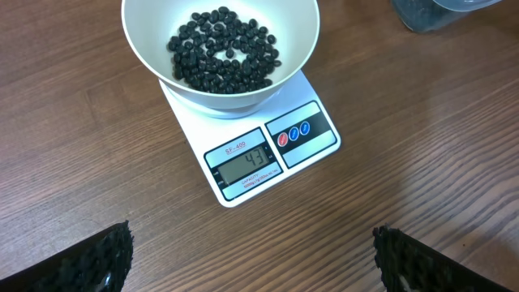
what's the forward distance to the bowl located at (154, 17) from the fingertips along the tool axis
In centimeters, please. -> About 20.7 cm
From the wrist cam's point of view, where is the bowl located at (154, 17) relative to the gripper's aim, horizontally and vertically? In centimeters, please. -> Left by 10.1 cm, up by 7.3 cm
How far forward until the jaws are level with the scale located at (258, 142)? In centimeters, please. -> About 18.2 cm
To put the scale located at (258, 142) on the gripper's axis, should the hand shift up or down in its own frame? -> Down
